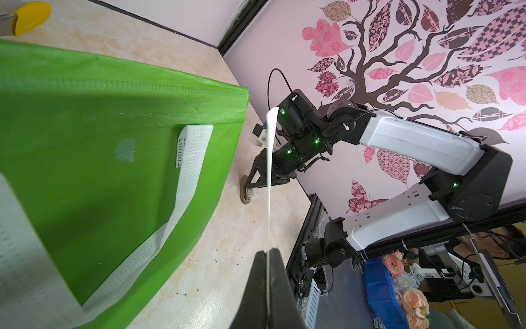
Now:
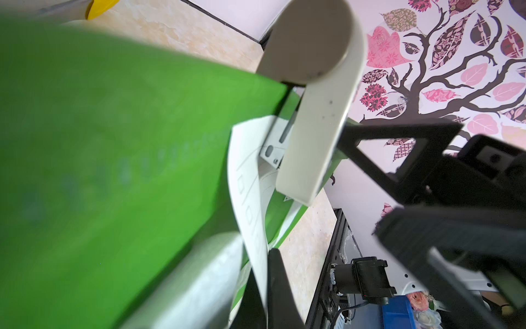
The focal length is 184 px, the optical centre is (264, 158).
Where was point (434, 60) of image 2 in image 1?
[371, 43]
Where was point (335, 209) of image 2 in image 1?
[310, 194]
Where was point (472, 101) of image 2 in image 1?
[407, 74]
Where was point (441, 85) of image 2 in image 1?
[380, 64]
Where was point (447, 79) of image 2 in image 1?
[384, 58]
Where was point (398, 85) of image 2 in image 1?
[345, 69]
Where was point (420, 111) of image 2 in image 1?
[367, 90]
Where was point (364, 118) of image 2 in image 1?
[321, 104]
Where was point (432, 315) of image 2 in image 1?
[408, 277]
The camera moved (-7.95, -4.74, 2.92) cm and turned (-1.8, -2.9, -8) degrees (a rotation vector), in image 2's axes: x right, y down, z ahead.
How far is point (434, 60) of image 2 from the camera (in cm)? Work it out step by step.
Match in image 1: (371, 43)
Lens distortion: small, but non-square pixels can throw off triangulation
Depth by eye ≈ 55.6 cm
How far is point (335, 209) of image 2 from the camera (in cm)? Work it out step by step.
Match in image 1: (310, 194)
Lens distortion: small
Corrected for the turn = (310, 194) rotated by (1.8, 2.9, 8) degrees = (315, 195)
Shift in x = 315 - 335 = -20 px
Pixels from centre = 315 - 264 = 51 px
Depth = (focal length · move right - pixels from centre · move ahead) / shift = (184 · (-7.95) - 51 · 2.92) / (-20) = (-1462.8 - 148.92) / (-20) = -1611.72 / (-20) = 80.6 cm
